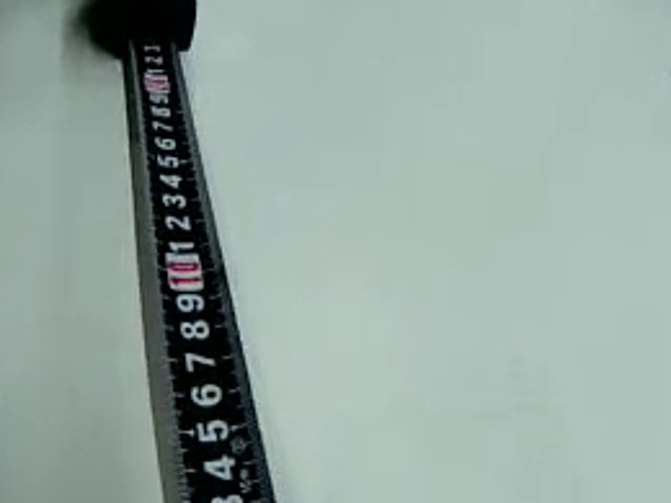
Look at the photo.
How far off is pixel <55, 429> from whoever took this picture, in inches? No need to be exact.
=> Estimated at 5 inches.
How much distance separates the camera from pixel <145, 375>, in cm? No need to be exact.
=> It's 15 centimeters away.
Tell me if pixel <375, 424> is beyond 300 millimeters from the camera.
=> No.
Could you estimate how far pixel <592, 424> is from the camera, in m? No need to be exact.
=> Around 0.16 meters.
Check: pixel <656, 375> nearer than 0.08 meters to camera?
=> No.
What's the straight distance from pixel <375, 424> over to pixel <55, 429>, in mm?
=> Close to 91 millimeters.
